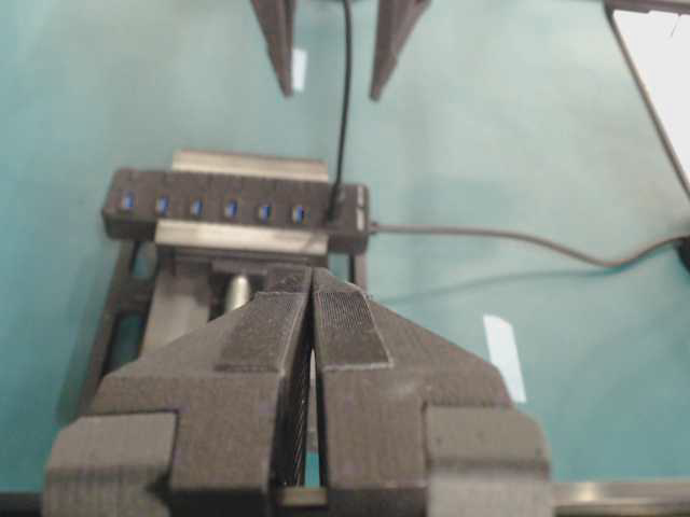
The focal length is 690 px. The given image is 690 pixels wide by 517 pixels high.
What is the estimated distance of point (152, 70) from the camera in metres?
0.572

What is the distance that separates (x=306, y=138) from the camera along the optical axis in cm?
53.8

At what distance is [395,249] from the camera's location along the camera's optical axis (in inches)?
18.64

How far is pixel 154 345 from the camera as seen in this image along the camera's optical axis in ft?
1.245

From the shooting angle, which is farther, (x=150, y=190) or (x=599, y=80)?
(x=599, y=80)

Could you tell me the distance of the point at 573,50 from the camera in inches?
26.22

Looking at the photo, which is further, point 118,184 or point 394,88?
point 394,88

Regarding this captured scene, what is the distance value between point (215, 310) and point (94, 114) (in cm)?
21.9

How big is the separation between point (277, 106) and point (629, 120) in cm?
30.8

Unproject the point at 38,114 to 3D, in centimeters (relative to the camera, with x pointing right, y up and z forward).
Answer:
(-22.5, 10.7, 52.2)

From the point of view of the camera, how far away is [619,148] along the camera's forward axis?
22.59 inches

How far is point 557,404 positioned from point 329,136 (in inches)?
10.45

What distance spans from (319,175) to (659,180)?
0.291 metres

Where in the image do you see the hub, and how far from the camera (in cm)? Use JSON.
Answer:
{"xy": [228, 206], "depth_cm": 41.2}

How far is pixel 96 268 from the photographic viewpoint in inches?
17.14

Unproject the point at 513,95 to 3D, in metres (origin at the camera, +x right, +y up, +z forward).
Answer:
(0.160, 0.141, 0.606)

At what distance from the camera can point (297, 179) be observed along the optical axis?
434 millimetres
